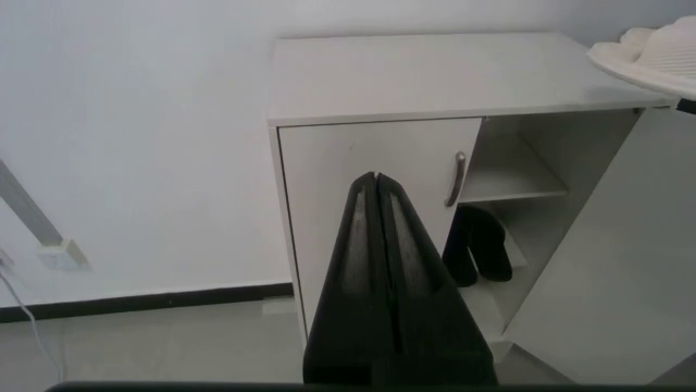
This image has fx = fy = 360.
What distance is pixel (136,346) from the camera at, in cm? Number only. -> 97.9
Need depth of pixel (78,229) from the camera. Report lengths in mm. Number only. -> 824
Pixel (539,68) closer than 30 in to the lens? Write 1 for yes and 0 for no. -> 1
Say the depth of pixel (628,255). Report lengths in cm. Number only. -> 60.8
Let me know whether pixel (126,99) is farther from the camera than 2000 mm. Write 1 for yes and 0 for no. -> 0
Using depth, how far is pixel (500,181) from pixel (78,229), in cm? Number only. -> 94.3
